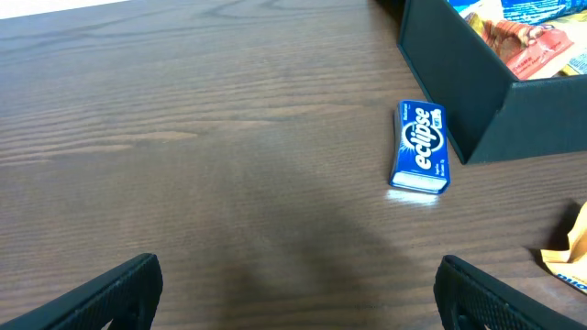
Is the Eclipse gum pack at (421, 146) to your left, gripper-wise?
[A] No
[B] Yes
[A]

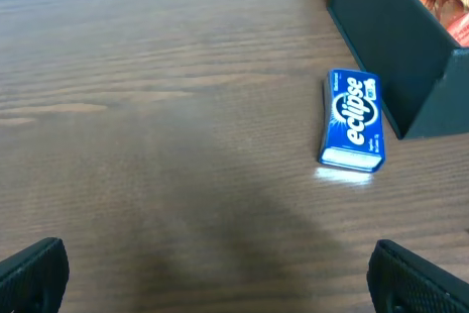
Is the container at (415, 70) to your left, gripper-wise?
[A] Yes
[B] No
[B]

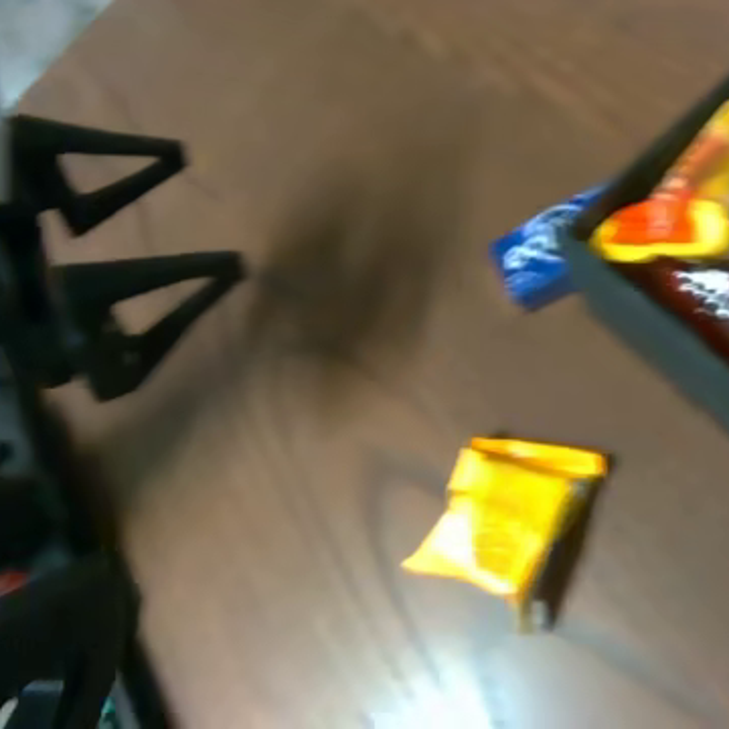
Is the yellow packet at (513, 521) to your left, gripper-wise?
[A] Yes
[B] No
[B]

